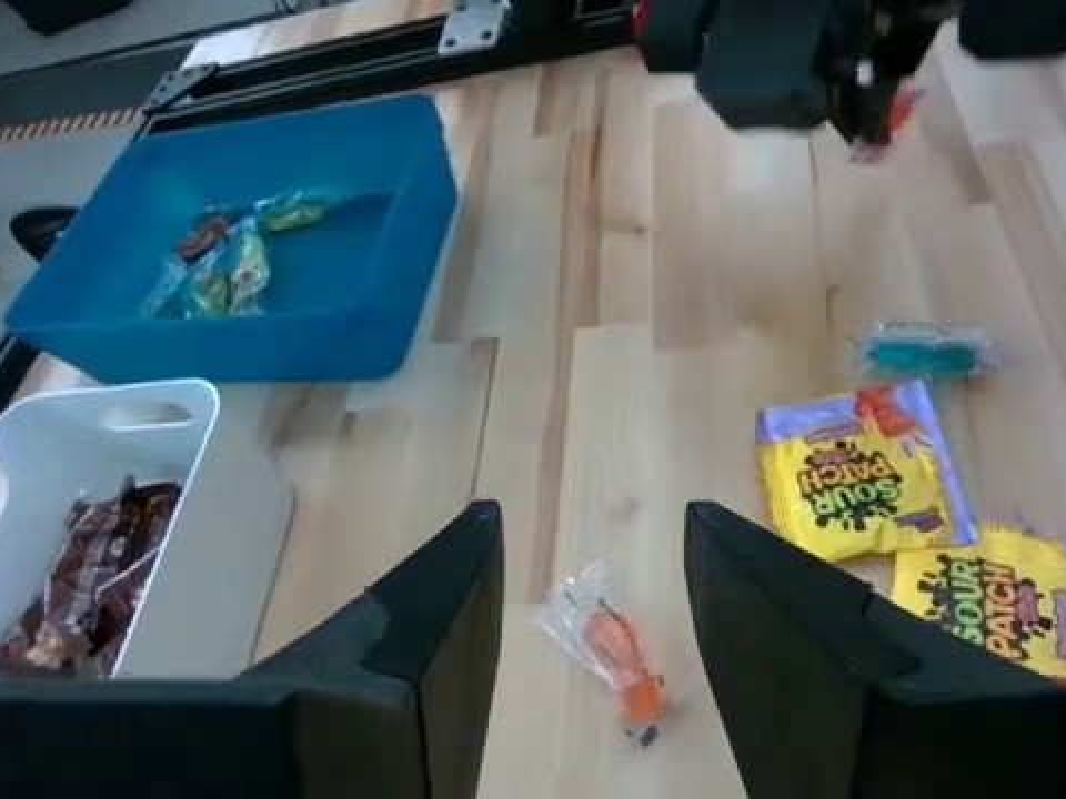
The yellow candy packet located at x=851, y=453 less wide than 50 mm? Return a boolean.
Answer: False
Depth reading at the white bin located at x=83, y=436, in mm? Just the number.
Answer: 379
